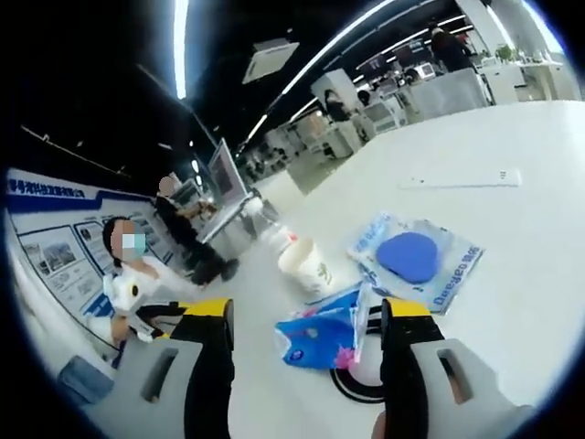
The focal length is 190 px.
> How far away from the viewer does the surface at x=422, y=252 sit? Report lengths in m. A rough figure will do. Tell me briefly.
In this image, the depth of the surface at x=422, y=252 is roughly 0.23 metres.
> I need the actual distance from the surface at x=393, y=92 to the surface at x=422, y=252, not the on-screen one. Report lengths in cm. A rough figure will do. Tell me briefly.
The distance separating the surface at x=393, y=92 and the surface at x=422, y=252 is roughly 358 centimetres.
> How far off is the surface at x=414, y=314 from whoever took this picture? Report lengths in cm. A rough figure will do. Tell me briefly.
Measured from the camera, the surface at x=414, y=314 is 7 centimetres away.
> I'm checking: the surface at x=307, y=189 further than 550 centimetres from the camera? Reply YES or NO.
NO
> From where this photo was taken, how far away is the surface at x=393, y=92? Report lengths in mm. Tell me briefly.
In this image, the depth of the surface at x=393, y=92 is roughly 2678 millimetres.
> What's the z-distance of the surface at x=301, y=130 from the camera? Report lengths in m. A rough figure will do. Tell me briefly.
In camera coordinates, the surface at x=301, y=130 has a depth of 4.65 metres.
